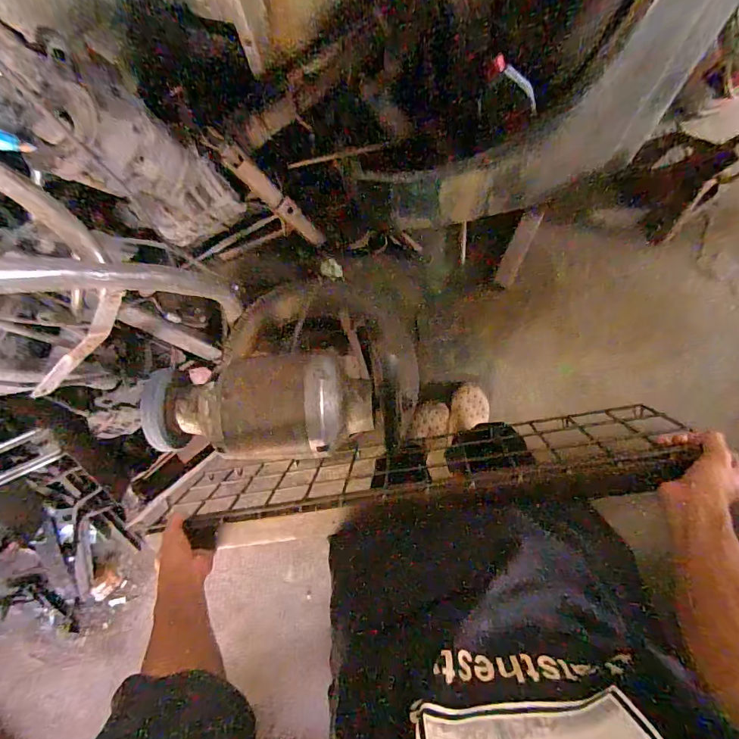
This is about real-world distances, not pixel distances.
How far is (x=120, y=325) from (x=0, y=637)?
1241 mm

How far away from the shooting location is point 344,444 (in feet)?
2.036

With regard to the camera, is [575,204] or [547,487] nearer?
[547,487]

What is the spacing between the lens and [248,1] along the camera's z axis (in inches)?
33.34

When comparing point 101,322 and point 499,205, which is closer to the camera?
point 101,322

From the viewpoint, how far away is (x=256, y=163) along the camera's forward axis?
38.99 inches

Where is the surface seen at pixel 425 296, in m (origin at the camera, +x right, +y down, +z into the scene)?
(0.155, -0.200, 1.192)

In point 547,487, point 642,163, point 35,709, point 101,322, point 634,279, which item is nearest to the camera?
point 547,487

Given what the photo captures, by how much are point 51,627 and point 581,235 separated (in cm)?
200.1

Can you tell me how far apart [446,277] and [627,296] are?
464mm

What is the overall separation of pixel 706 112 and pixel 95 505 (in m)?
1.969

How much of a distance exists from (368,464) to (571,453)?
277mm

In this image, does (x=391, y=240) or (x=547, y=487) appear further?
(x=391, y=240)

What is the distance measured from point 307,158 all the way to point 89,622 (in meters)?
1.600

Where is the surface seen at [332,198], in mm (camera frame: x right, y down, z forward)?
(-97, -433, 1109)

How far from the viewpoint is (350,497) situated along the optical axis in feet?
1.769

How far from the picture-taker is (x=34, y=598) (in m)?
1.274

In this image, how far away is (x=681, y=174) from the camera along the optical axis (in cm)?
97.6

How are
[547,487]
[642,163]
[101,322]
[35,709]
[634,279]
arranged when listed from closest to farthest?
[547,487] → [101,322] → [642,163] → [634,279] → [35,709]

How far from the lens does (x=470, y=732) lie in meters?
0.232

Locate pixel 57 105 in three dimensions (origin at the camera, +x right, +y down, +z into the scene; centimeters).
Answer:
(-46.3, -39.1, 64.4)

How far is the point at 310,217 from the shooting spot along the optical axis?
1.123m

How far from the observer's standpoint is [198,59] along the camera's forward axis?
89.9cm
